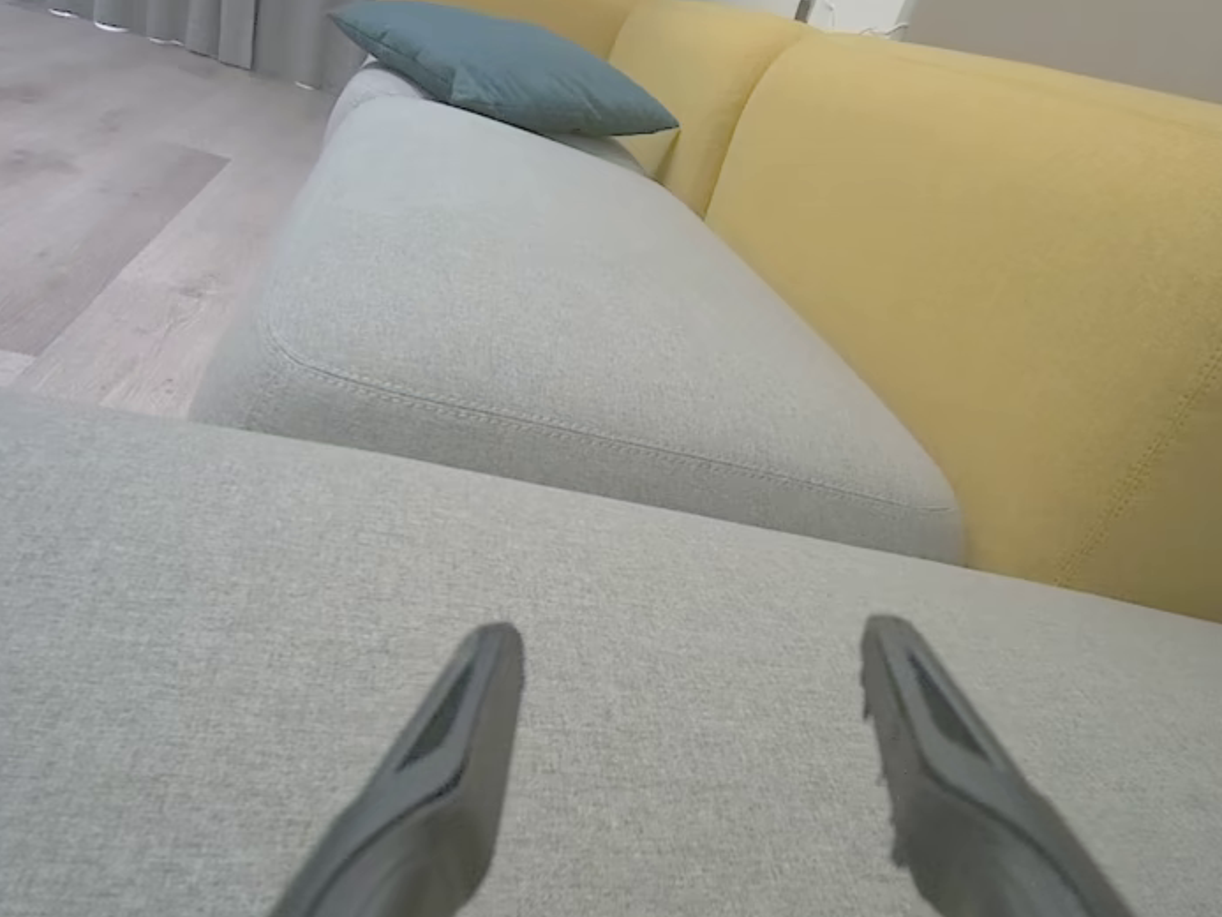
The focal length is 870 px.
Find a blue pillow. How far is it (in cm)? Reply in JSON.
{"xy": [501, 69], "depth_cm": 143.0}
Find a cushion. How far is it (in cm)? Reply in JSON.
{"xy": [510, 325], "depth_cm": 59.6}
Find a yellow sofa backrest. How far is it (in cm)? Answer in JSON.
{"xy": [1168, 307], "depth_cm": 61.4}
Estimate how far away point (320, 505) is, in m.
0.316
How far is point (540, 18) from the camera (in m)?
2.405
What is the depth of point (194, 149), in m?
1.964
